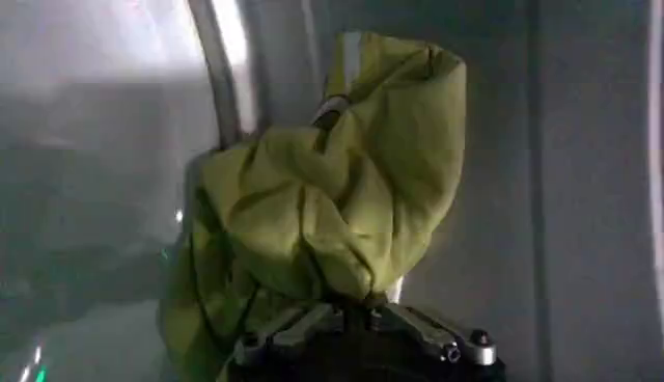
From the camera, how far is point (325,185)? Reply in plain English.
Measured from the camera, point (325,185) is 6.3 inches away.
